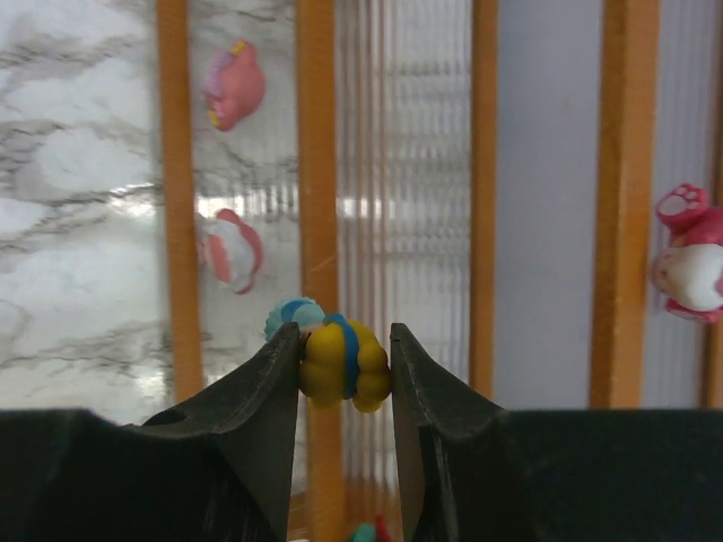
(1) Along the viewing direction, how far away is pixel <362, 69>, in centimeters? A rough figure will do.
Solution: 41cm
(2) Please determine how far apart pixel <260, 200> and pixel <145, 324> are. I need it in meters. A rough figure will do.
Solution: 0.13m
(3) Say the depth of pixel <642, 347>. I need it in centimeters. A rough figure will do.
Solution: 14cm
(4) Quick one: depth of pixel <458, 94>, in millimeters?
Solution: 492mm
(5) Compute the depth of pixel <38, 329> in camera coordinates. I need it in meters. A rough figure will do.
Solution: 0.29m
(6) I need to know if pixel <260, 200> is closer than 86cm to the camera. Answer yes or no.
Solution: yes
